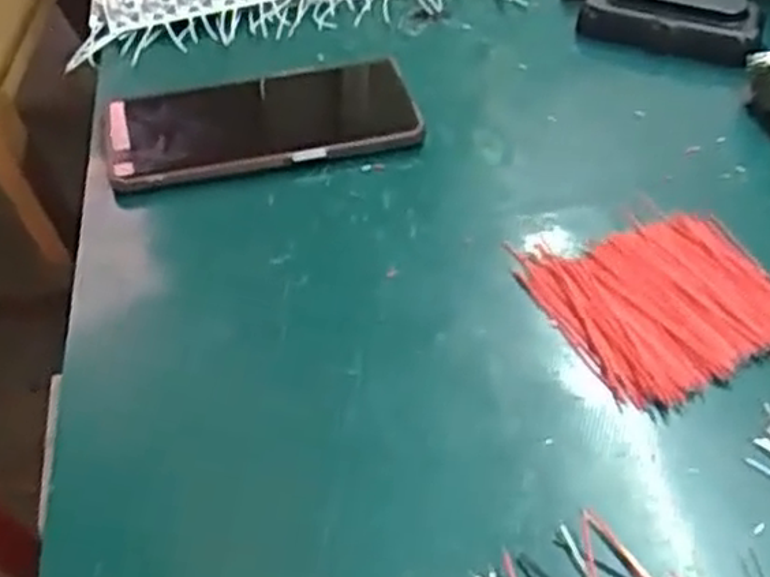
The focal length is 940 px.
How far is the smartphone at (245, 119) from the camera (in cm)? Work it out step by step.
Opposite edges: (105, 151), (414, 102)
Real span parallel to the image plane ≈ 16.8 cm
Span in the image = √((414 − 105)² + (151 − 102)²) = 313 px
Distance = focal length × real span ÷ span in the image = 940 × 16.8 ÷ 313 = 50.5 cm
